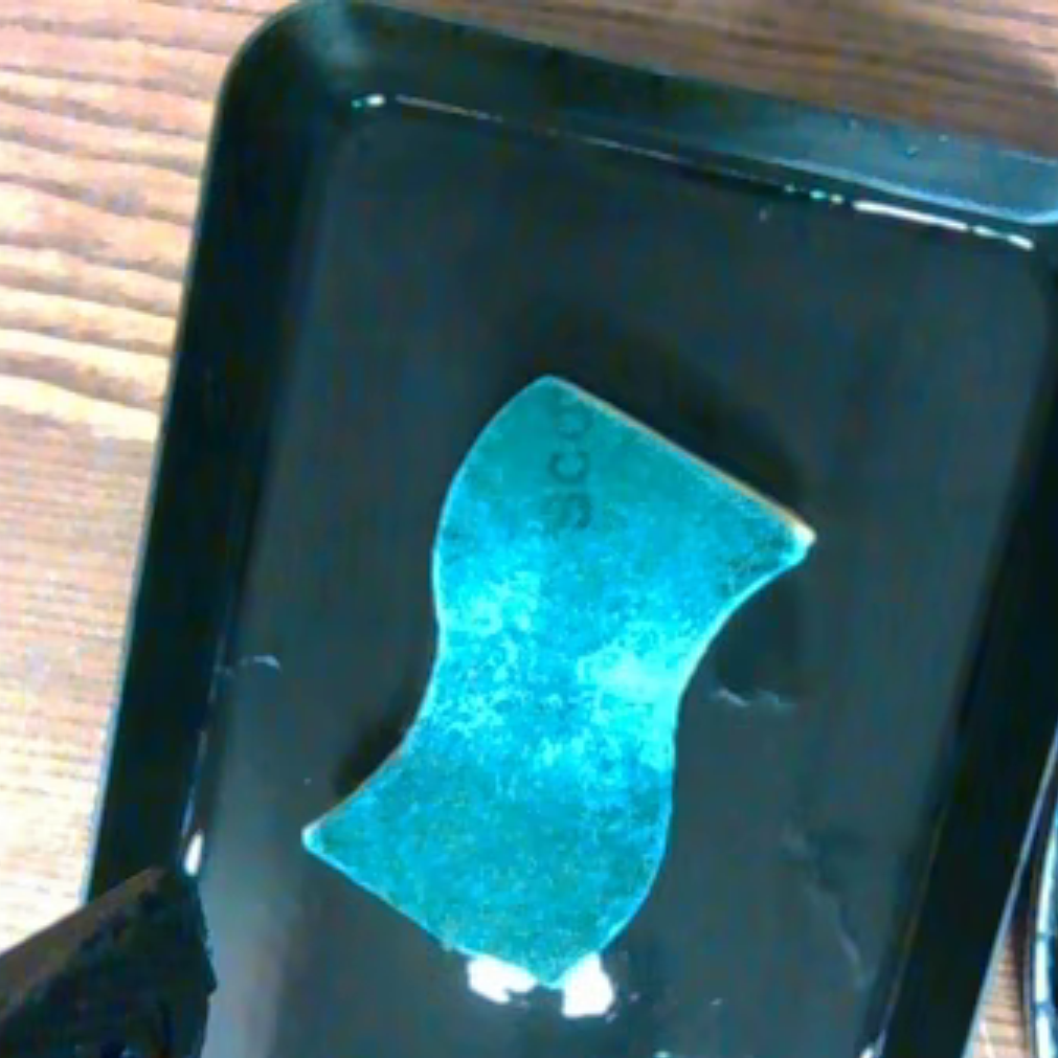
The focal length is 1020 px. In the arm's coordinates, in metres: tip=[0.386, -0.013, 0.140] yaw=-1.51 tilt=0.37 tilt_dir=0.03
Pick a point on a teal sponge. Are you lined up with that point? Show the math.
Teal sponge: at (560, 673)
Where the gripper would land: (626, 682)
Error right in the image ~ -0.014 m
Error up in the image ~ 0.002 m
Image right, in the arm's axes = (cos(yaw), sin(yaw)) = (cos(-1.51), sin(-1.51)) = (0.061, -0.998)
Image up, in the arm's axes = (-sin(yaw), cos(yaw)) = (0.998, 0.061)
Move = error right * image right + error up * image up = -0.014 * (0.061, -0.998) + 0.002 * (0.998, 0.061) = (0.001, 0.014) m
Goal = tip + move = (0.386, -0.013) + (0.001, 0.014) = (0.387, 0.001) m
Distance to move = sqrt(0.001**2 + 0.014**2) = 0.014 m
Lined up (within 0.02 m)? 0.014 < 0.02, so yes
